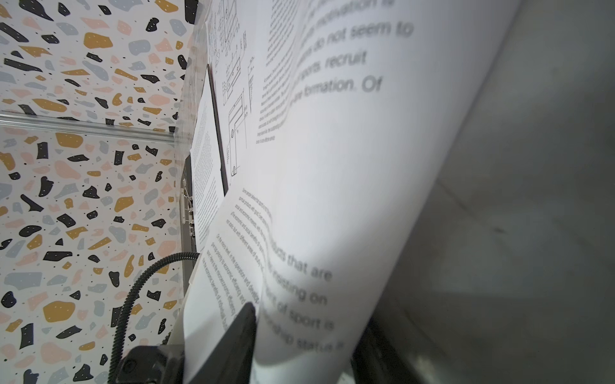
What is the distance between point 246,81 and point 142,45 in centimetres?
52.5

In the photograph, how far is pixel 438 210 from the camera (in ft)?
0.23

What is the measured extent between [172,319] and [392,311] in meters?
0.91

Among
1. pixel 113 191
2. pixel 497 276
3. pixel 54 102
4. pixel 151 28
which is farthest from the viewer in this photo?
pixel 113 191

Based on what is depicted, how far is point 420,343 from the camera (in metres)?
0.07

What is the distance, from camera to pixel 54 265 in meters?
0.63

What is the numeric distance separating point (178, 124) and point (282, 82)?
2.444 feet

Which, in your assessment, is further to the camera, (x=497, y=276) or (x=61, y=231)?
(x=61, y=231)

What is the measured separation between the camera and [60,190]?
0.68 metres

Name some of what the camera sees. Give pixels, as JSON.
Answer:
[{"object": "curled sheet", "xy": [332, 199]}]

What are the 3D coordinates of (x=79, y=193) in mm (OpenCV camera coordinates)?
(-732, 11, 702)

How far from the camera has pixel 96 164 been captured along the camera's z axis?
741 mm

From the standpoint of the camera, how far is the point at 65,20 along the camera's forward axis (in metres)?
0.45

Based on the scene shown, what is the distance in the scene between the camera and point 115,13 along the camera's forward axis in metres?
0.45

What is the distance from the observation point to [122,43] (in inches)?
20.08

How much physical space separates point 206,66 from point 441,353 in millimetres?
436

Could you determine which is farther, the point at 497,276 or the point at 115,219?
the point at 115,219

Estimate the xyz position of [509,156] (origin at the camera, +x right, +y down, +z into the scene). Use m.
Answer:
(0.053, -0.008, 0.055)
